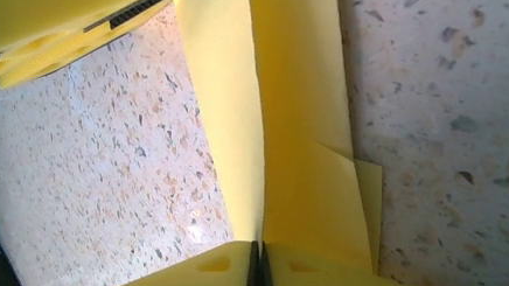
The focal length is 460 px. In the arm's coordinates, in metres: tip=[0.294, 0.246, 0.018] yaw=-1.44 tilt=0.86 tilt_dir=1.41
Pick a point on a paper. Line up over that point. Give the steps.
Paper: pixel (257, 12)
Where the gripper would land: (300, 242)
Error right in the picture ≈ -0.008 m
Error up in the picture ≈ 0.049 m
Picture right, in the arm's axes = (cos(yaw), sin(yaw)) = (cos(-1.44), sin(-1.44)) = (0.130, -0.991)
Picture up, in the arm's axes = (-sin(yaw), cos(yaw)) = (0.991, 0.130)
Move = error right · picture right + error up · picture up = -0.008 · (0.130, -0.991) + 0.049 · (0.991, 0.130) = (0.048, 0.014) m
Target = tip + move = (0.294, 0.246) + (0.048, 0.014) = (0.342, 0.260) m
Length of the move = √(0.048² + 0.014²) = 0.050 m
Lined up before the move (within 0.02 m)? 0.050 ≥ 0.02, so no
